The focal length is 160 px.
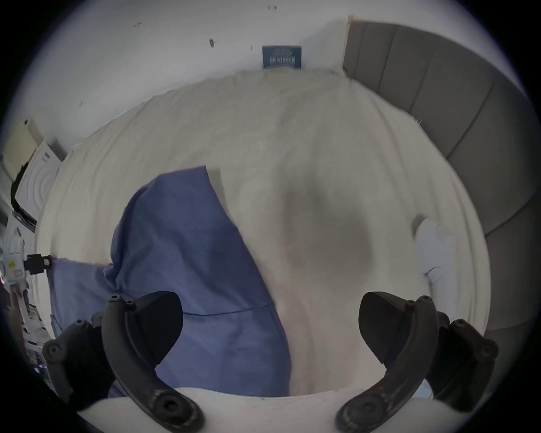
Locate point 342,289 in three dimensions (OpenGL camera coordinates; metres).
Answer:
(0.064, -0.065, -0.124)

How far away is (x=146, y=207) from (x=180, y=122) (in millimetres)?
214

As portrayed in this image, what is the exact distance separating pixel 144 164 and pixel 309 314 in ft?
1.082

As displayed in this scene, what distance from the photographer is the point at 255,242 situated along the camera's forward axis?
0.487 feet

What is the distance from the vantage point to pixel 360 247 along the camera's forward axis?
0.135 metres

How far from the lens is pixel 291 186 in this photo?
16.7 cm

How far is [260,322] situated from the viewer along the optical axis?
0.119 meters

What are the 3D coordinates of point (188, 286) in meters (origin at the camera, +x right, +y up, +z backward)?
(-0.080, -0.067, -0.132)

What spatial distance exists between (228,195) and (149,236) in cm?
10.9

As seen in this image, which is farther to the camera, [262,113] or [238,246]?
[262,113]

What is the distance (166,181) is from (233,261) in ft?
0.449

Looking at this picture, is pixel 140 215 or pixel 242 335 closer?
pixel 242 335

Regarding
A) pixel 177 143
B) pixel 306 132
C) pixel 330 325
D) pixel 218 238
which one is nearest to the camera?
pixel 330 325

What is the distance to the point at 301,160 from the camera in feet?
0.589

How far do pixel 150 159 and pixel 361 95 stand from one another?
0.438 m

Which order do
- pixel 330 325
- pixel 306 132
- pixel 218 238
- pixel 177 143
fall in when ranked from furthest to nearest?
pixel 177 143 > pixel 306 132 > pixel 218 238 > pixel 330 325

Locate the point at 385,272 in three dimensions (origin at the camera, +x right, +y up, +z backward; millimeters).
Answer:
(111, -54, -123)

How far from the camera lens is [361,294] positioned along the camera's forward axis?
4.71 inches

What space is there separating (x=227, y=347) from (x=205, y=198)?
15.5 centimetres

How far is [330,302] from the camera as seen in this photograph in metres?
0.121

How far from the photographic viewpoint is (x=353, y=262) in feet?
0.431

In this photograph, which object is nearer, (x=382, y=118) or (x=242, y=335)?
(x=242, y=335)

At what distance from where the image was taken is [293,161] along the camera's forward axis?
180 mm
